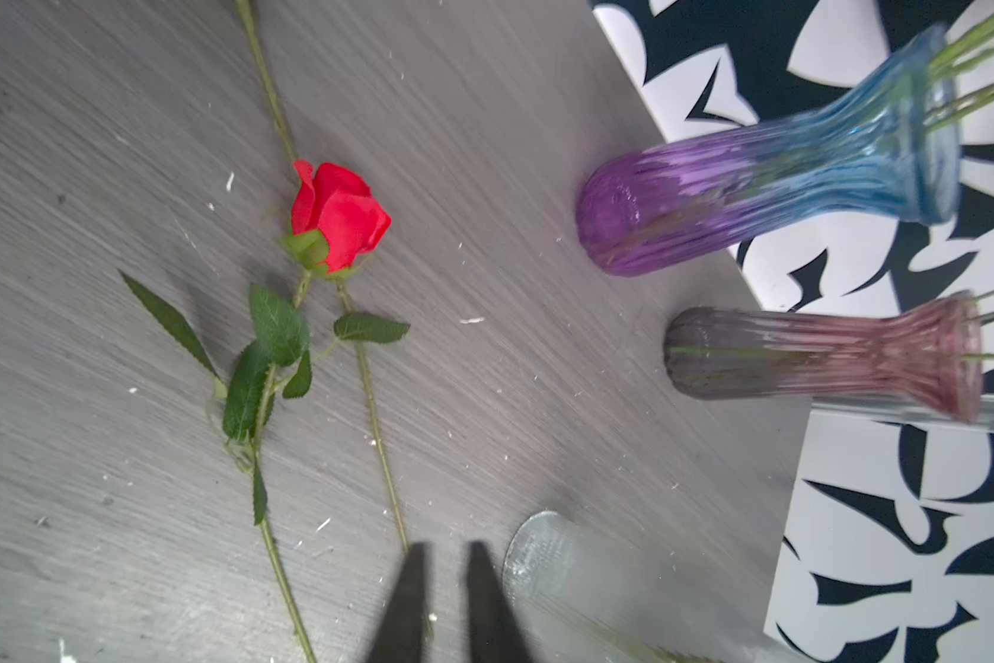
With respect to the fingers, the green leaf seen at [166, 315] is located on the left.
For the fingertips to be even with the thin green flower stem seen at [273, 102], the arm must advance 0.220 meters.
Compared with the jaws, the thin green flower stem seen at [273, 102] is off to the left.
According to the wrist camera, the green leaf seen at [166, 315] sits relative to the claw's center line at 0.003 meters up.
Only counting the approach direction, the green leaf seen at [166, 315] is forward of the fingertip plane by 0.138 meters.
